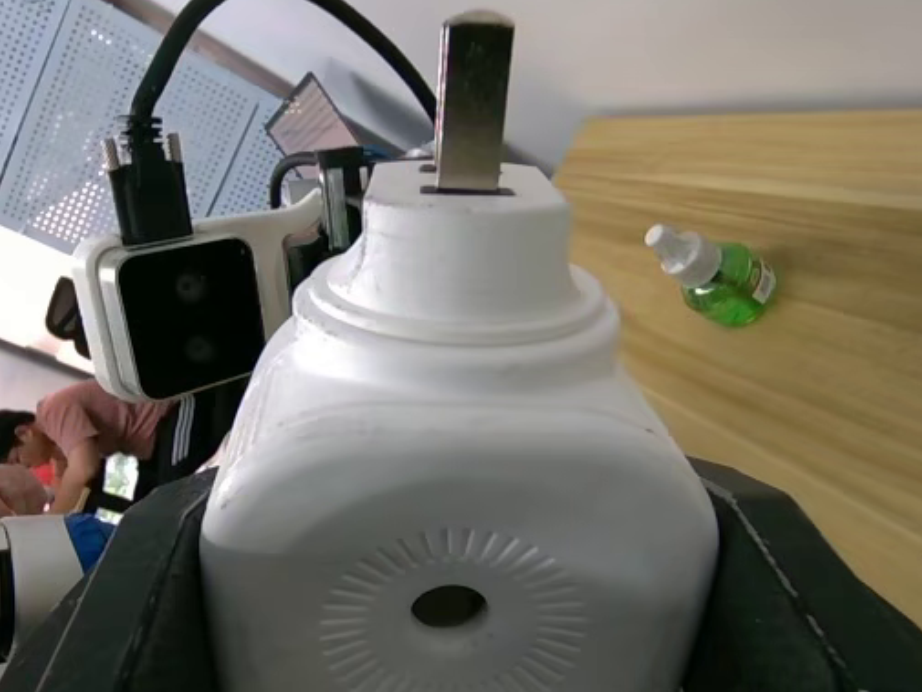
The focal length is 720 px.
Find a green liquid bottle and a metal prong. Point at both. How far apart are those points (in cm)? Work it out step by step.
Green liquid bottle: at (727, 283), depth ~ 38.7 cm
Metal prong: at (475, 37), depth ~ 7.0 cm
Gap in the image plane ~ 18.8 cm
Depth gap = 38.7 - 7.0 = 31.7 cm
Distance = sqrt(gap in the image plane**2 + depth gap**2) = sqrt(18.8**2 + 31.7**2) = 36.9 cm
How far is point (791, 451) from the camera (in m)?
0.349
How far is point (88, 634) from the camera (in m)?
0.062
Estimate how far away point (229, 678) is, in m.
0.082
